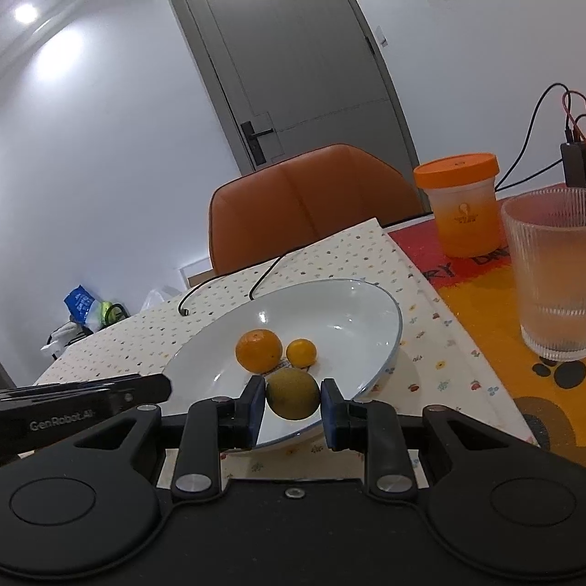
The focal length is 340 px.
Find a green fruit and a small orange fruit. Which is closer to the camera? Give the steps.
Green fruit: pixel (294, 398), depth: about 13.0 cm
Small orange fruit: pixel (258, 351), depth: about 27.9 cm
Depths: 13.0 < 27.9
Closer to the camera: green fruit
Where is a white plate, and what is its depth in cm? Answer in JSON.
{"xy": [352, 321], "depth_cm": 29.3}
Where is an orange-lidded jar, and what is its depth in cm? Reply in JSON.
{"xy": [459, 183], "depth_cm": 31.1}
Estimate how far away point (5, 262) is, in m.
1.81
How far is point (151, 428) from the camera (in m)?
0.08
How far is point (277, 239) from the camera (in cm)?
71.0
